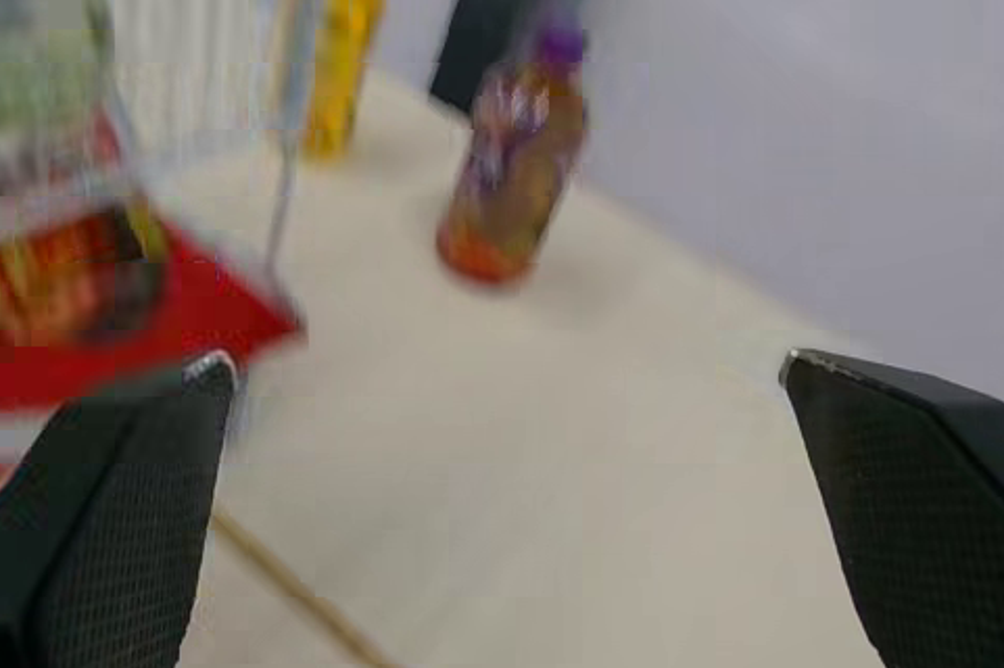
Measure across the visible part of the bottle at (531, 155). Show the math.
True size ≈ 5.7 cm
Edges: (472, 132), (571, 171)
Size in pixels = √((571 − 472)² + (171 − 132)²) = 106 px
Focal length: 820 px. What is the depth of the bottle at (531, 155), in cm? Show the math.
Depth = focal length × true size ÷ size in pixels = 820 × 5.7 ÷ 106 = 44.1 cm
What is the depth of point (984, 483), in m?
0.067
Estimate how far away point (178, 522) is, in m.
0.082
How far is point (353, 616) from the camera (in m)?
0.294
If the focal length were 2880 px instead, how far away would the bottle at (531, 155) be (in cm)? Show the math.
Depth = focal length × true size ÷ size in pixels = 2880 × 5.7 ÷ 106 = 154.9 cm
